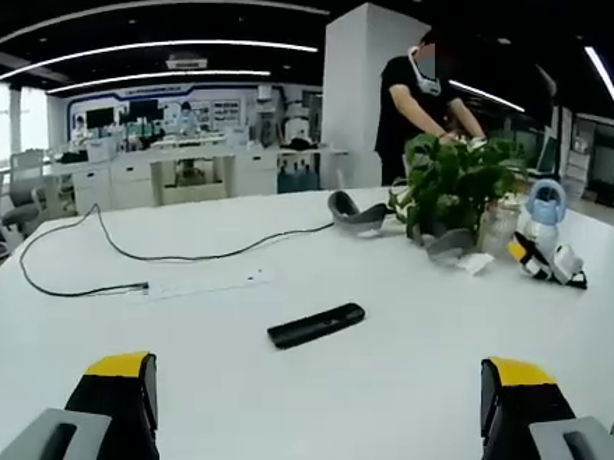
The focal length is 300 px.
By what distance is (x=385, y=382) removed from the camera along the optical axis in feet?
1.03

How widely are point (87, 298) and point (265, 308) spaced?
346 mm

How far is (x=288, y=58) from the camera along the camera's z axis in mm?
4187

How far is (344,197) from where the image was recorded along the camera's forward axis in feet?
2.77

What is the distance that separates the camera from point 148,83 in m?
3.71

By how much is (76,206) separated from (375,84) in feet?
9.06

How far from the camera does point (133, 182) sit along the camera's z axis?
2.08m

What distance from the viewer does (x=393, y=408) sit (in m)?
0.28

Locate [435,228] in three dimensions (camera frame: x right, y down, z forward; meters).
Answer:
(0.299, 0.000, 0.644)

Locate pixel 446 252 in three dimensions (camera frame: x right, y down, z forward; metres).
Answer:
(0.308, 0.053, 0.602)

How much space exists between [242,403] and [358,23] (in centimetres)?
279.0

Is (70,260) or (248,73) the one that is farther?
(248,73)

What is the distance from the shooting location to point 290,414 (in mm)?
275

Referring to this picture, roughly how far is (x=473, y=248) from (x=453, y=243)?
0.08 meters

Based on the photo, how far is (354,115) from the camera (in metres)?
2.50

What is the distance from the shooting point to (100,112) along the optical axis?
3321 millimetres

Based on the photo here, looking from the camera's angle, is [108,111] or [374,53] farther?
[108,111]

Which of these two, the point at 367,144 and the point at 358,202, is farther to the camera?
the point at 367,144

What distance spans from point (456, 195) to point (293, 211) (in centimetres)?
50.8

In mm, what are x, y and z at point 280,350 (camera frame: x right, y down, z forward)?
(-37, 162, 374)

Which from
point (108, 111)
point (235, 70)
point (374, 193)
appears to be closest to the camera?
point (374, 193)

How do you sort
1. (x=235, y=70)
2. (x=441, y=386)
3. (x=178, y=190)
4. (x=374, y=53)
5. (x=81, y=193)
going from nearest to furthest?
(x=441, y=386) < (x=81, y=193) < (x=374, y=53) < (x=178, y=190) < (x=235, y=70)

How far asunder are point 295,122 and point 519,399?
317.9cm
